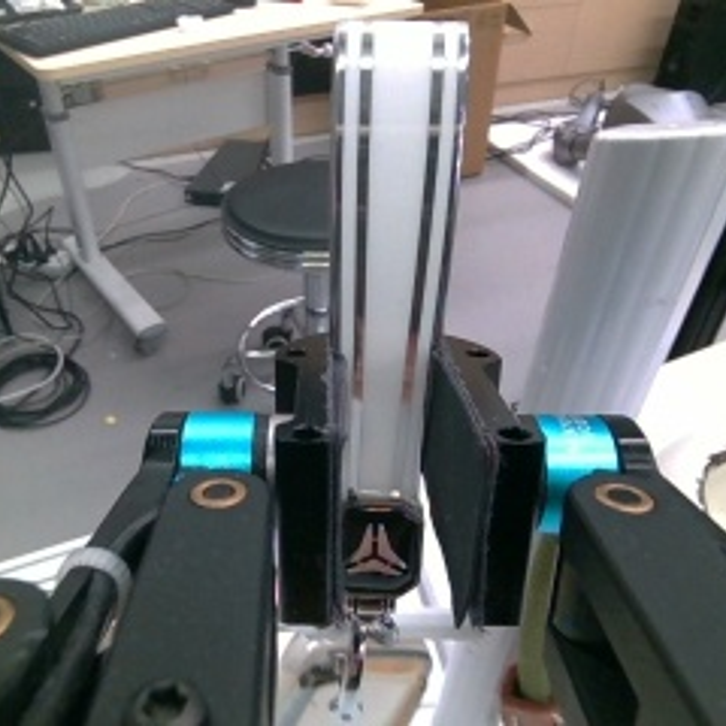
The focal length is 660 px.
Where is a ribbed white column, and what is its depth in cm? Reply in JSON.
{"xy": [648, 255], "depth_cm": 9.0}
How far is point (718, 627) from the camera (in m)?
0.053
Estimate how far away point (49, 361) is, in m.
1.439
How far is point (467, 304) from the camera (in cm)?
164.8
